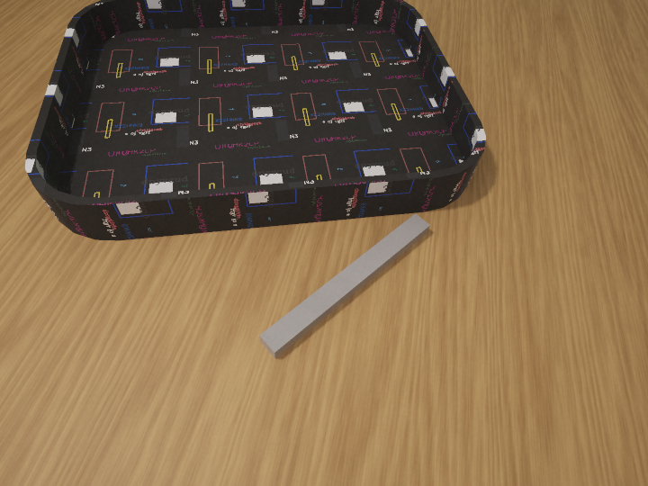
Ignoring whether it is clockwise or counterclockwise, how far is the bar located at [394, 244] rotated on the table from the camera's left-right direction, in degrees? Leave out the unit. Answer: 43
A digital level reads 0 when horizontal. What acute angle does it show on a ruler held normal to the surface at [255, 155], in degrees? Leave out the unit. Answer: 90
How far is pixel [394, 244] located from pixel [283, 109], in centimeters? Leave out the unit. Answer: 18.1
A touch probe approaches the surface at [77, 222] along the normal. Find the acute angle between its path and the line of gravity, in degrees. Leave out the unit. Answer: 90
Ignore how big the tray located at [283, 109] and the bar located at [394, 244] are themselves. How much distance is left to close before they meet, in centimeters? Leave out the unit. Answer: 0.9
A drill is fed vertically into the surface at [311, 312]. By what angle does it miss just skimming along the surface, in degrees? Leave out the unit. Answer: 90
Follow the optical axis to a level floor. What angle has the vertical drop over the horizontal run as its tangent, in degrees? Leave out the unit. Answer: 55
